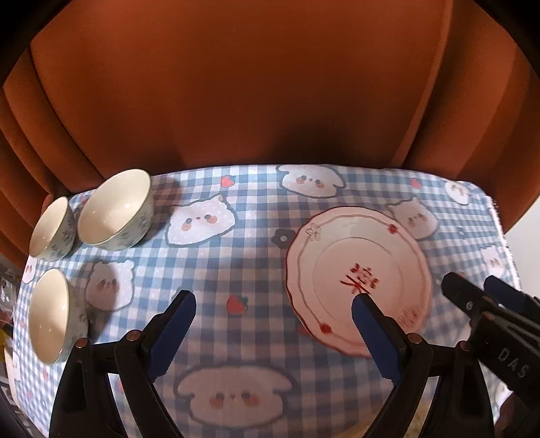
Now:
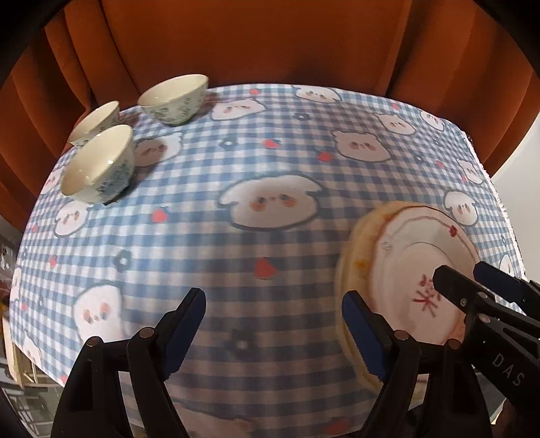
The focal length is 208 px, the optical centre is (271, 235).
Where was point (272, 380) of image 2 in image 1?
out of view
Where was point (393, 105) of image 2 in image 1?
[412, 182]
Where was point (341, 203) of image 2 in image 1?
[314, 399]
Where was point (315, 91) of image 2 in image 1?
[309, 174]
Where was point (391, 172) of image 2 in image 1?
hidden
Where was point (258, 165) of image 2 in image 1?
[217, 344]
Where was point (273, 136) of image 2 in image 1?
[240, 289]
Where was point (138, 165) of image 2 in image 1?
[95, 305]
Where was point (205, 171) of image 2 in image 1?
hidden
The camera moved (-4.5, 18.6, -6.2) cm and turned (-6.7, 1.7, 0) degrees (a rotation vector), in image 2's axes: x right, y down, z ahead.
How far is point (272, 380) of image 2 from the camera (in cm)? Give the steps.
Same point in image 1: out of view, so can't triangulate
Estimated depth ≈ 15.5 cm
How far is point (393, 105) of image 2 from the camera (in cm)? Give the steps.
Same point in image 1: (412, 182)
Lens distortion: too large to triangulate
Estimated depth ≈ 37.4 cm
